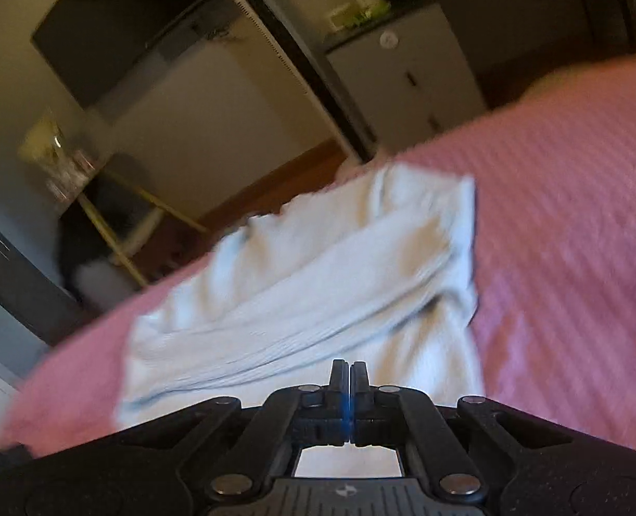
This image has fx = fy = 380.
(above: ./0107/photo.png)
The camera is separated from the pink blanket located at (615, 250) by 0.20 m.
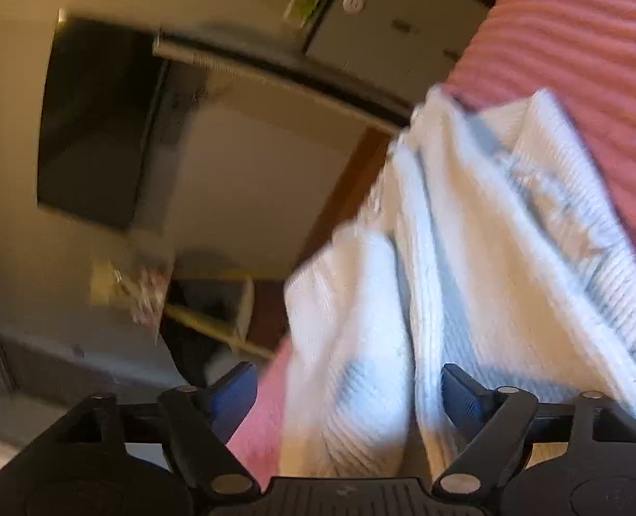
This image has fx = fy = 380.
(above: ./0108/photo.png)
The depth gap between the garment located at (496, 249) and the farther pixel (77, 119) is 1.19 m.
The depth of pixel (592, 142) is 0.13 m.
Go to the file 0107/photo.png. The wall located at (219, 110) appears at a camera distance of 1.68 m.
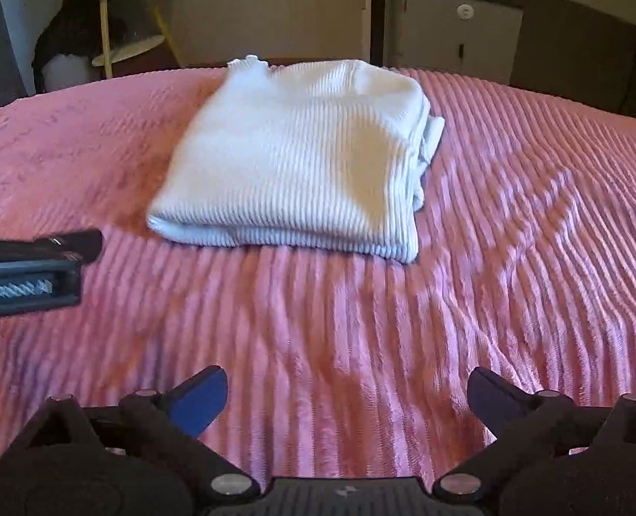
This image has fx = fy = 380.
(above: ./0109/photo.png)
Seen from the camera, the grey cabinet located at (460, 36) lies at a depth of 1.10 m.
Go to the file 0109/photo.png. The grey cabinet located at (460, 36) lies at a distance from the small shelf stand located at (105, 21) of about 1.46 m.
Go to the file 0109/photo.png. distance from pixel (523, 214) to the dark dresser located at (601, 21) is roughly 1.67 m
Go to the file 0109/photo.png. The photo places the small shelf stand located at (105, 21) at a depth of 1.29 m.
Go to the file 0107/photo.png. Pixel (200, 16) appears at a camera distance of 1.38 m.
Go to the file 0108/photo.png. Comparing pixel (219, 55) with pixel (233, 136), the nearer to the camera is pixel (219, 55).
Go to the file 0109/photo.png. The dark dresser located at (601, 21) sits 1.11 m from the camera.
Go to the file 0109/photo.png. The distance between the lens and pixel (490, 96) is 0.44 m.
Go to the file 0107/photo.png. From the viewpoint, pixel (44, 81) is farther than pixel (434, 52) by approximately 0.41 m.
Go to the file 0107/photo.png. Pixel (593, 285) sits 0.20 m from the camera.
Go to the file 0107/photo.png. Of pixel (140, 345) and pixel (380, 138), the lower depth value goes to pixel (140, 345).
